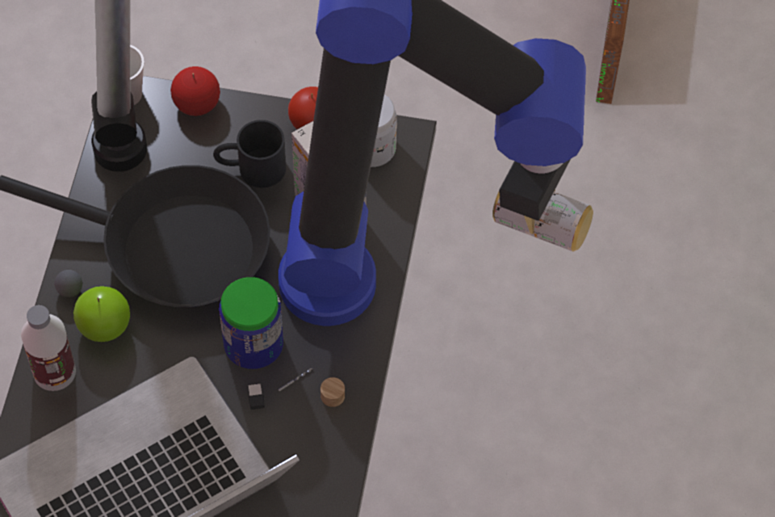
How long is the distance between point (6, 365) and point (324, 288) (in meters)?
1.238

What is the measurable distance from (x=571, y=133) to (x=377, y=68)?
0.807 ft

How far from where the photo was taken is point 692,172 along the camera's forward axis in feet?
13.161

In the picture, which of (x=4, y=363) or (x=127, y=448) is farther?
(x=4, y=363)

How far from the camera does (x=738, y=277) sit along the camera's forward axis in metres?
3.887

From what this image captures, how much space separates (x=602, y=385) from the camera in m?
3.761

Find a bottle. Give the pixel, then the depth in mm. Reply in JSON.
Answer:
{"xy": [48, 349], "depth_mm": 2640}

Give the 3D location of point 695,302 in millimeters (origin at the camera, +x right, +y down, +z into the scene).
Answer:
(608, 87, 3856)

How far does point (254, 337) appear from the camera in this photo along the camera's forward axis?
267.5 centimetres

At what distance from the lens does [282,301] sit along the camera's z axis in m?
2.817

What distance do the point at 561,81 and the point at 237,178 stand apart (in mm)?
685

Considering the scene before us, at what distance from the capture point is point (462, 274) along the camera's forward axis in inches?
152.88

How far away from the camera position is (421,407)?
373.3cm

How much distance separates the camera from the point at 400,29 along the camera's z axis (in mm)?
2200

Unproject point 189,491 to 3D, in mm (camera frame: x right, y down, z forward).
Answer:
(-269, 316, 2653)

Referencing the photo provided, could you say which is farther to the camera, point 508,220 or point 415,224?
point 415,224

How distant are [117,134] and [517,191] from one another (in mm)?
687

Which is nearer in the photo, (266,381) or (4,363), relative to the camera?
(266,381)

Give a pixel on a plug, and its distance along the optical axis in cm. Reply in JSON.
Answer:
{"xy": [256, 397], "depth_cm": 272.7}
